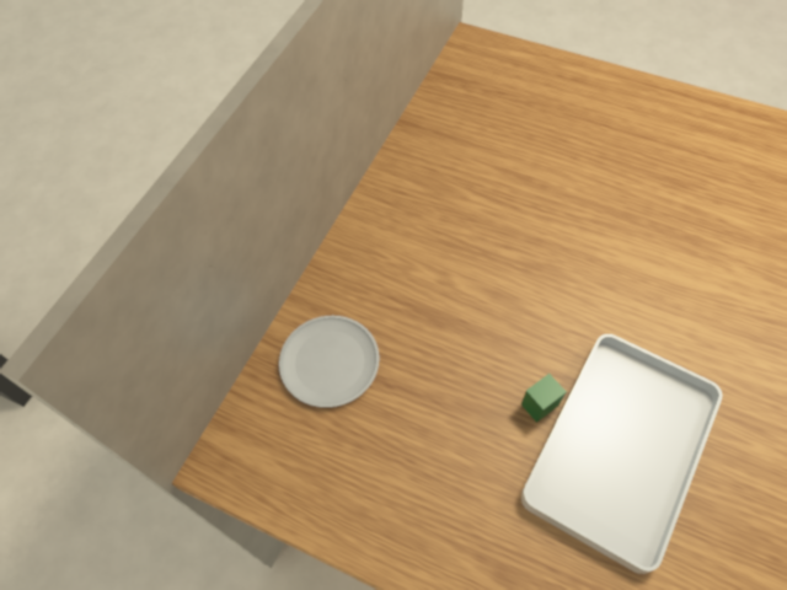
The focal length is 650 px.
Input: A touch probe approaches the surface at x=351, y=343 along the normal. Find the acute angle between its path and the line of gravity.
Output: about 1 degree
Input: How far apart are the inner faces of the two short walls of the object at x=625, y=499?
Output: about 26.1 centimeters
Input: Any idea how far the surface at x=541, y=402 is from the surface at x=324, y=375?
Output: about 29.7 centimeters
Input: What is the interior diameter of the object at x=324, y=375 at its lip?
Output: about 13.2 centimeters
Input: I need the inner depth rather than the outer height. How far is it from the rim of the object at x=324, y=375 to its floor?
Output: about 0.8 centimeters
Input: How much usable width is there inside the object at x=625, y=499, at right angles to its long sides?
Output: about 16.4 centimeters
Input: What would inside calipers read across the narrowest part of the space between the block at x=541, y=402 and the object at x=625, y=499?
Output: about 0.6 centimeters
